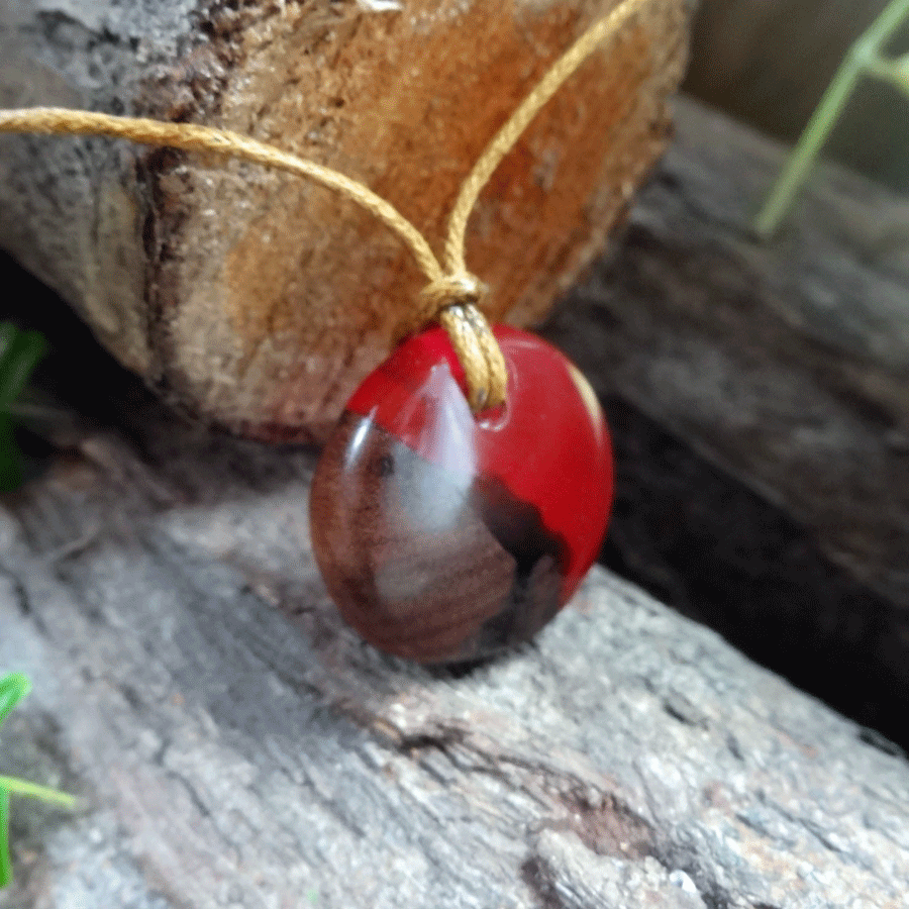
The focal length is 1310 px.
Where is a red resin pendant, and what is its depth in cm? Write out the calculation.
Pixel: (462, 499)
Edge pixels: (374, 641), (552, 347)
Apparent size = √((552 - 374)² + (641 - 347)²) = 344 px
Real size ≈ 2.9 cm
Depth = focal length · real size / apparent size = 1310 · 2.9 / 344 = 11.0 cm
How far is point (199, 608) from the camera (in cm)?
12.9
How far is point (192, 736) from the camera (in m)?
0.120
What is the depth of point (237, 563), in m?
0.132
